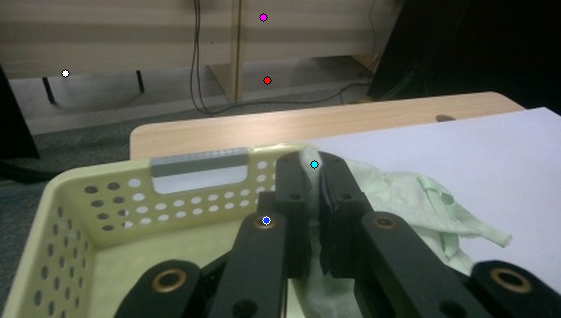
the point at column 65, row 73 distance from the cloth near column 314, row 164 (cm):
143
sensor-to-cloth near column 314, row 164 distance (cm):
9
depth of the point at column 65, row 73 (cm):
116
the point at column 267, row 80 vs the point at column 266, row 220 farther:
point at column 267, row 80
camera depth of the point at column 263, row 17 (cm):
138
